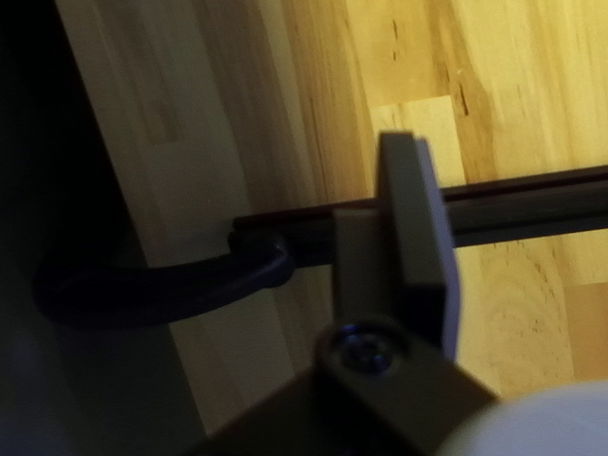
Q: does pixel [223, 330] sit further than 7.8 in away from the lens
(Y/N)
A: Y.
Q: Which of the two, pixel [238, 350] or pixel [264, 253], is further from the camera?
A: Pixel [238, 350].
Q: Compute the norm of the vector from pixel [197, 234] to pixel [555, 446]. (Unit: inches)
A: 15.2 in.
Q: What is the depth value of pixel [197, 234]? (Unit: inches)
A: 17.9 in.
